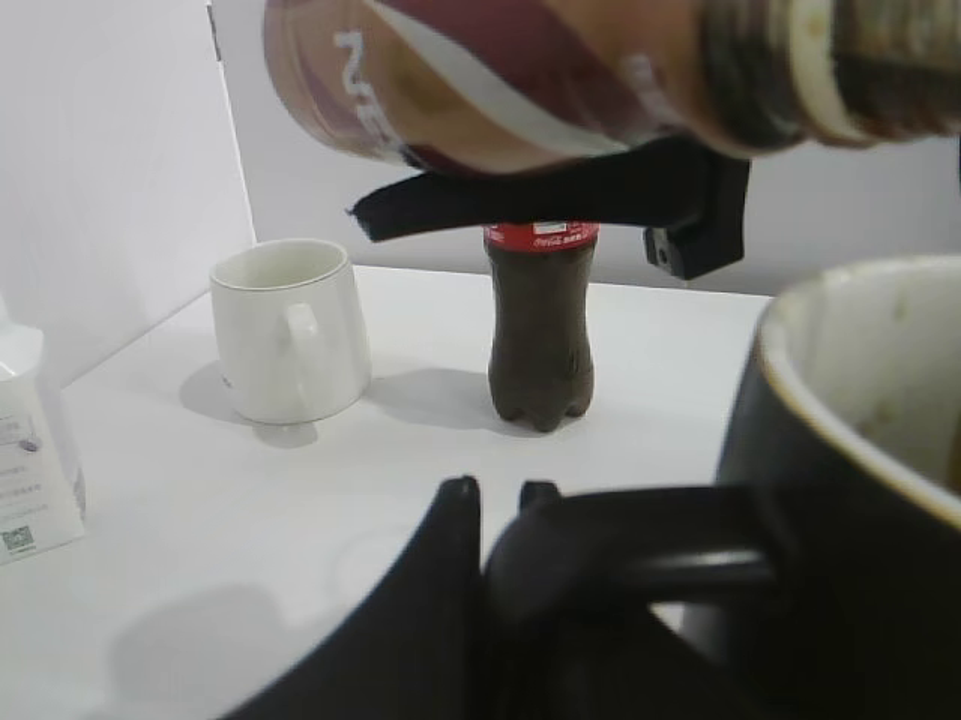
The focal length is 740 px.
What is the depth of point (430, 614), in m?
0.078
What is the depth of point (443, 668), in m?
0.068
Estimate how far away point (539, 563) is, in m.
0.074
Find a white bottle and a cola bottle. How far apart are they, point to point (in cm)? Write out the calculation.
White bottle: at (30, 452), depth ≈ 33.6 cm
Cola bottle: at (539, 321), depth ≈ 40.5 cm
Offset in the image plane ≈ 24.3 cm
Depth offset = 40.5 - 33.6 = 6.9 cm
Distance = √(offset in the image plane² + depth offset²) = √(24.3² + 6.9²) = 25.3 cm
